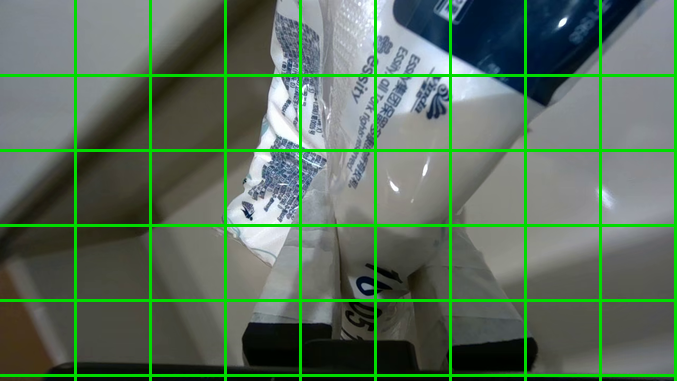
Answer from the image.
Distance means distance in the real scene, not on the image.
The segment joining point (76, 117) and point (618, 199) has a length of 44.6 centimeters.
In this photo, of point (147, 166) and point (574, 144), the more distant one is point (147, 166).
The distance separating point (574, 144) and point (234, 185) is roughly 35.7 centimeters.
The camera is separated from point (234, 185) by 42.0 centimeters.
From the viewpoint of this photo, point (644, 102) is 27.1 centimeters away.
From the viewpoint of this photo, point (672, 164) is 27.2 centimeters away.
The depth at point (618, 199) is 28.9 centimeters.
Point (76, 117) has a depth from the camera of 26.0 centimeters.
